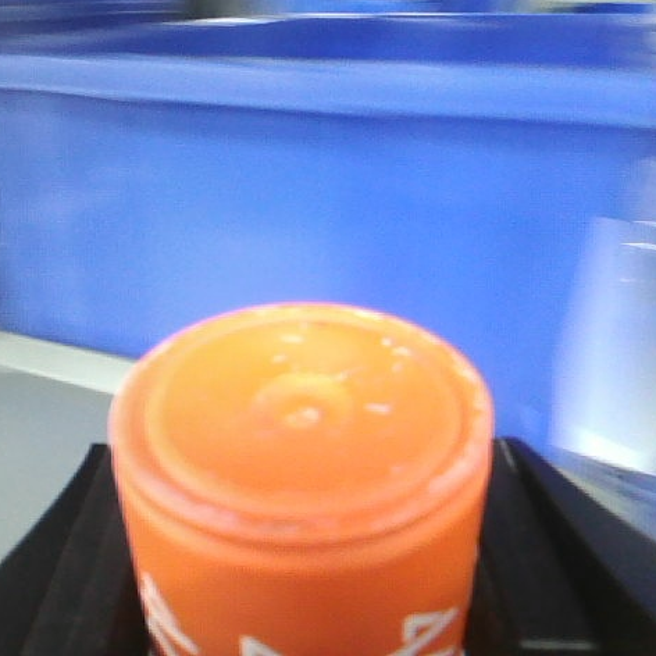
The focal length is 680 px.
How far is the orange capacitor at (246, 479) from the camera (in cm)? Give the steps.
Actual size ≈ 4.3 cm
Edge pixels: (116, 479), (488, 479)
Apparent size = 488 − 116 = 372 px
Depth = focal length × actual size / apparent size = 680 × 4.3 / 372 = 7.9 cm
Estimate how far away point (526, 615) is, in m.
0.105
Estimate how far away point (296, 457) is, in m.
0.072
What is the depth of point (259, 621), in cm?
6.9
